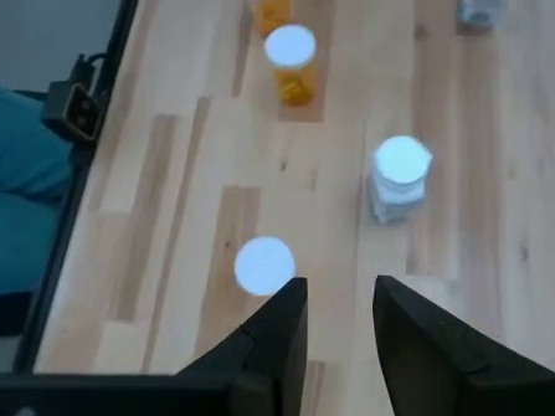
Query: Between saying the pale white bottle at (401, 157) is on the photo's right and saying it is on the photo's left, which is the mistake, the first or the second?
[1] the first [2] the second
Result: 2
Query: In pixel coordinates, is x of the orange bottle at (291, 45) minus x of the pale white bottle at (401, 157) negative or positive?
[1] negative [2] positive
Result: 1
Query: If this image loads line by line from the bottom up, which of the orange bottle at (291, 45) or the pale white bottle at (401, 157) appears on screen first?
[1] the pale white bottle [2] the orange bottle
Result: 1
